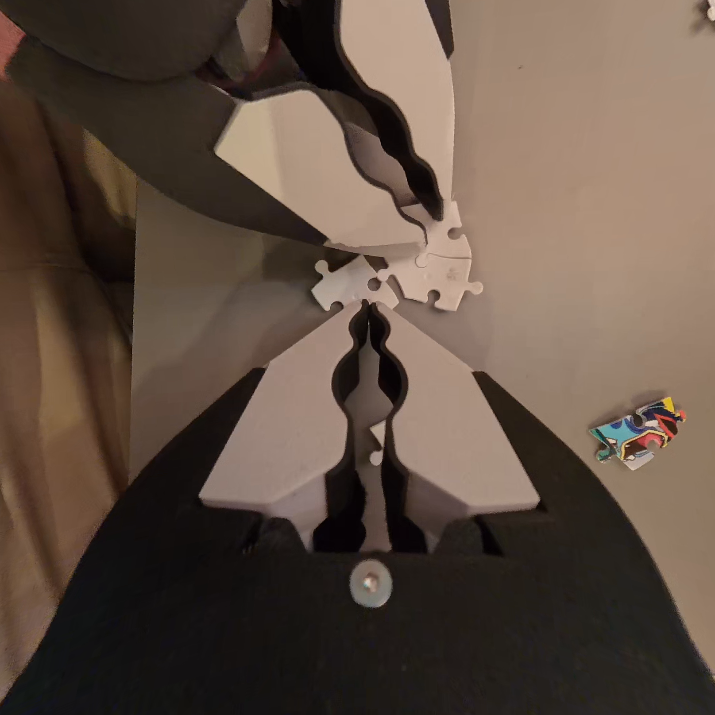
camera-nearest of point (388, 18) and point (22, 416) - Point (388, 18)
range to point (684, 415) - 16 cm
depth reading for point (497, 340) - 16 cm
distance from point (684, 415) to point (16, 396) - 30 cm
